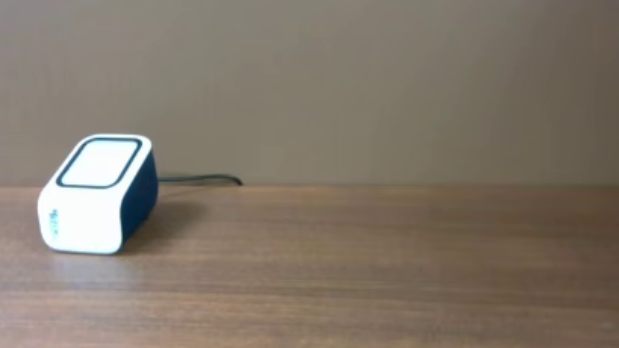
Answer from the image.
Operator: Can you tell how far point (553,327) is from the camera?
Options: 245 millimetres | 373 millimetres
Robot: 373 millimetres
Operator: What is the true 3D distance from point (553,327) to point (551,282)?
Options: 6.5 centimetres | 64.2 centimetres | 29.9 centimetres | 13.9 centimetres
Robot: 6.5 centimetres
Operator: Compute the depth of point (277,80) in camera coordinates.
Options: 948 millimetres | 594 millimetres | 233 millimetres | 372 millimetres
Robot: 594 millimetres
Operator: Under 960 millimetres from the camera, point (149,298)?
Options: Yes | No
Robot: Yes
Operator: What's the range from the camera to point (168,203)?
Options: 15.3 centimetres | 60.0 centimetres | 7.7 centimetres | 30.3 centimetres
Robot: 60.0 centimetres
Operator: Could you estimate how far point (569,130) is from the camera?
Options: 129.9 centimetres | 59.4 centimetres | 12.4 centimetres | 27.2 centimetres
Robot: 59.4 centimetres
